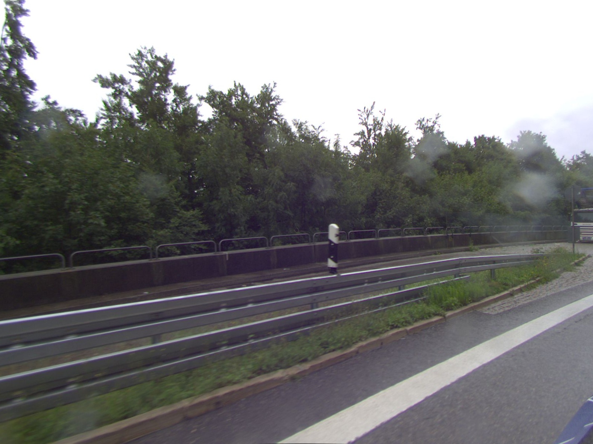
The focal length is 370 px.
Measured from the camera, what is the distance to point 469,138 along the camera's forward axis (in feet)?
175

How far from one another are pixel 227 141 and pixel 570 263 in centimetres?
1655

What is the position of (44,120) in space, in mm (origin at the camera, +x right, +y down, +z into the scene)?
(-12515, -4834, 18483)

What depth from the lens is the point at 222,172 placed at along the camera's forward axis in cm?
1851

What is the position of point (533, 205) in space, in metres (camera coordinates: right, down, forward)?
(24.92, -1.71, 38.09)

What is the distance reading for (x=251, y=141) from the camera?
25.1m

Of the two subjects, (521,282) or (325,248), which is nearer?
(521,282)

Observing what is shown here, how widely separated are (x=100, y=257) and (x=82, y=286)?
4.61m

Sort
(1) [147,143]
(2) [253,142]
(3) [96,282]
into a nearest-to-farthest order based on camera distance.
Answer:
(3) [96,282] → (1) [147,143] → (2) [253,142]

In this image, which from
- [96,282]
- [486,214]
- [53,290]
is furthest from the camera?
[486,214]

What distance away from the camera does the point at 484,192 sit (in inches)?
1207

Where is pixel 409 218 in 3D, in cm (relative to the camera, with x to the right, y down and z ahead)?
(706, -24, 2287)

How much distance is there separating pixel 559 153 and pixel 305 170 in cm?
6105

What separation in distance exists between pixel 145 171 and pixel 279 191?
5931 millimetres

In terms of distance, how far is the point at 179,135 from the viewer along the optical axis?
22.3 metres

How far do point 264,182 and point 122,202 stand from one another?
22.8 feet

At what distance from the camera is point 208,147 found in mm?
19703

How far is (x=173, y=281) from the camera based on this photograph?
34.9 ft

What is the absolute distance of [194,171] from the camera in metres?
22.2

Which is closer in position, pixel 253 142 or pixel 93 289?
pixel 93 289

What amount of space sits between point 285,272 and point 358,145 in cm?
3010

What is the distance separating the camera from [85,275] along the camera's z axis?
30.2 ft

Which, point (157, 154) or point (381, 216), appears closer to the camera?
point (157, 154)
